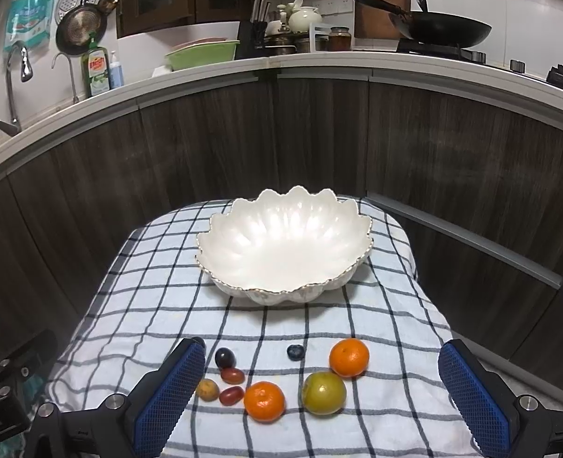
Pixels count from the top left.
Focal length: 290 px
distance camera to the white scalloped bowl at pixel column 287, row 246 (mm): 517
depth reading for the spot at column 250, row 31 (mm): 1099
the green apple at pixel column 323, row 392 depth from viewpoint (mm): 244
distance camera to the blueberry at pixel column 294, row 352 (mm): 323
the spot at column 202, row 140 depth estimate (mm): 815
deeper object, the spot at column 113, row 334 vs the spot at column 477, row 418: spot at column 113, row 334
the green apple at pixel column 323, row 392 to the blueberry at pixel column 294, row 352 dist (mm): 83
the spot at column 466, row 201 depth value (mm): 557
